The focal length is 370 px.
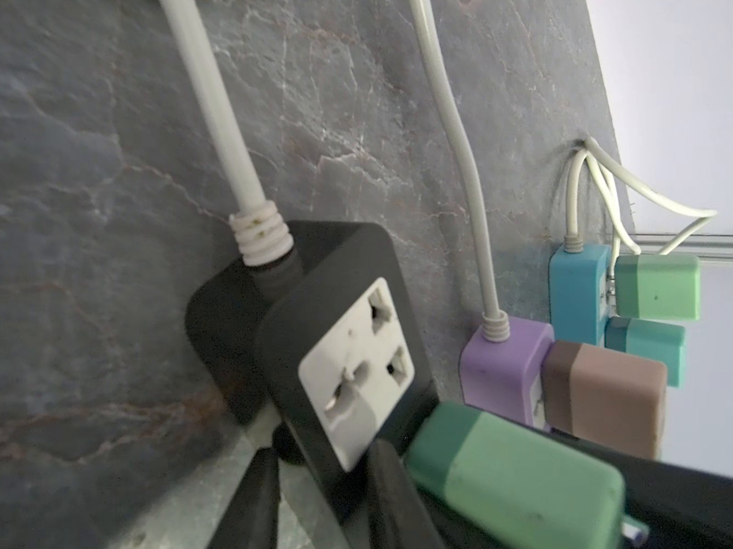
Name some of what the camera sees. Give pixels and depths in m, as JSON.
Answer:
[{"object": "black socket strip", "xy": [328, 276], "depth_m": 0.083}, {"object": "green plug", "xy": [515, 496], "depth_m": 0.094}]

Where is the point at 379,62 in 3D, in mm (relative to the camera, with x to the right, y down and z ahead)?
(4, -74, 136)

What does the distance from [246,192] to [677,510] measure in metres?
0.12

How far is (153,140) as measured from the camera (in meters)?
0.08

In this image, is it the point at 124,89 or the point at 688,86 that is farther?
the point at 688,86

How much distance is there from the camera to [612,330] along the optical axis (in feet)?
1.08

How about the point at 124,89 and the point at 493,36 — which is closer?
the point at 124,89

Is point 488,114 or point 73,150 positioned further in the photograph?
point 488,114

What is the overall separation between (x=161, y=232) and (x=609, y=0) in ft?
1.45

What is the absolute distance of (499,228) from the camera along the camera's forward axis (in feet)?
0.77

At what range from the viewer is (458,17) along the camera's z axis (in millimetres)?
177

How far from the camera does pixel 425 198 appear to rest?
169 millimetres

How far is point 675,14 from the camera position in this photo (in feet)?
1.20

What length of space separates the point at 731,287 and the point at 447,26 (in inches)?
28.97

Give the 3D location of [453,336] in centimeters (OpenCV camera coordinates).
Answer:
(4.3, 2.9, 19.9)

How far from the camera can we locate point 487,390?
0.659 feet

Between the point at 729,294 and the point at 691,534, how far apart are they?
0.75 m

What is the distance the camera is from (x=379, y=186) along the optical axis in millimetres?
142
